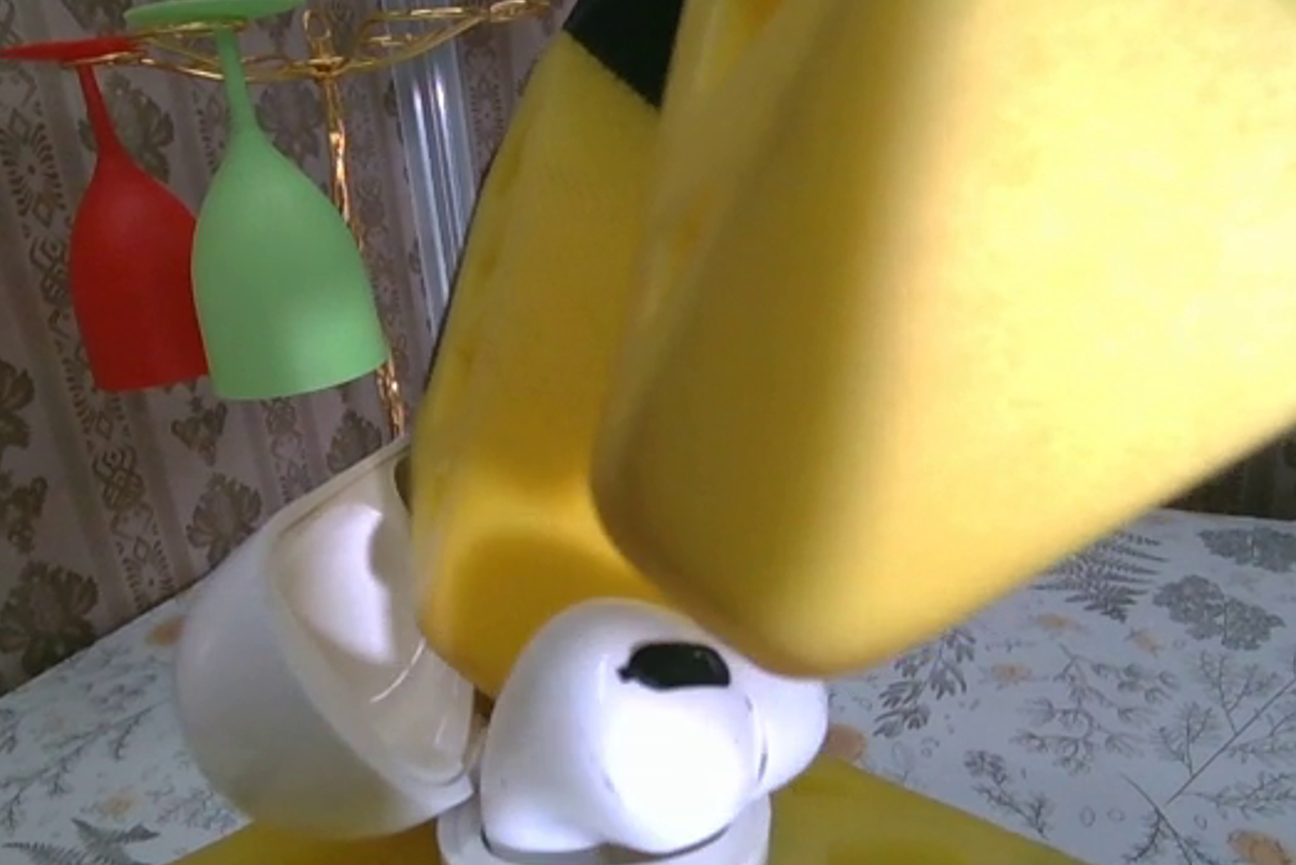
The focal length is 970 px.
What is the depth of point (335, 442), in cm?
79.7
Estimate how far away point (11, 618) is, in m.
0.567
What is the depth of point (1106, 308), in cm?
3.7
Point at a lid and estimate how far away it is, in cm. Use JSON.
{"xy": [328, 722], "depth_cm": 5.1}
